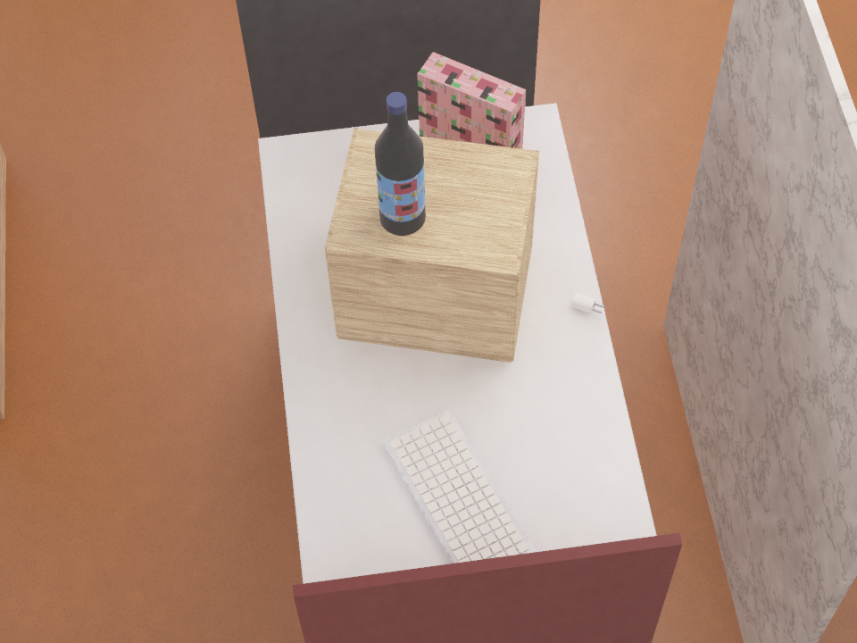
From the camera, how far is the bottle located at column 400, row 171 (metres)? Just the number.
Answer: 2.37
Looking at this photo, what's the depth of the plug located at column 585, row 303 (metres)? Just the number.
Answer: 2.75
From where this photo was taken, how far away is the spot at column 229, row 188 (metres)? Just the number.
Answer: 4.09
